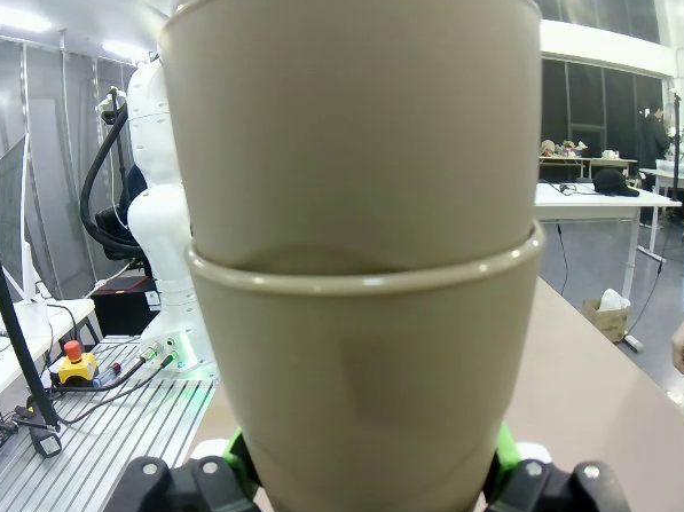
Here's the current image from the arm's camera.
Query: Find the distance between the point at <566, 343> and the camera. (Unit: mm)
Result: About 567 millimeters from the camera.
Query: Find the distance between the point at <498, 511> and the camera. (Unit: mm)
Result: About 71 millimeters from the camera.
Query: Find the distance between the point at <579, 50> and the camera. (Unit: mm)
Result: About 4876 millimeters from the camera.
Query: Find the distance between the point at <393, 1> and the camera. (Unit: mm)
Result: About 47 millimeters from the camera.
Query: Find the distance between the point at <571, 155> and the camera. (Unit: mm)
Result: About 5414 millimeters from the camera.
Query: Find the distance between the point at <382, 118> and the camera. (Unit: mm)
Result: About 52 millimeters from the camera.
